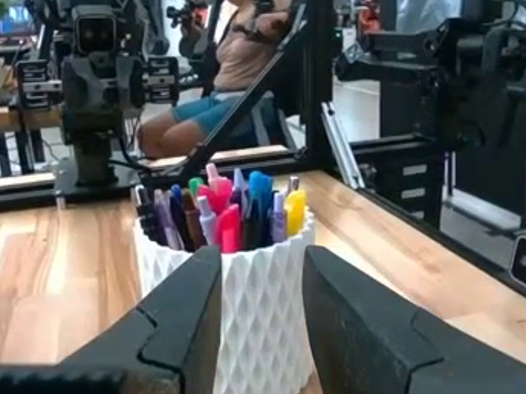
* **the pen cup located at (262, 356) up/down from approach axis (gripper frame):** down: 15.0 cm
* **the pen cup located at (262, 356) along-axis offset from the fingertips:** 15.4 cm
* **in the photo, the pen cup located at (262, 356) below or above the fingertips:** below
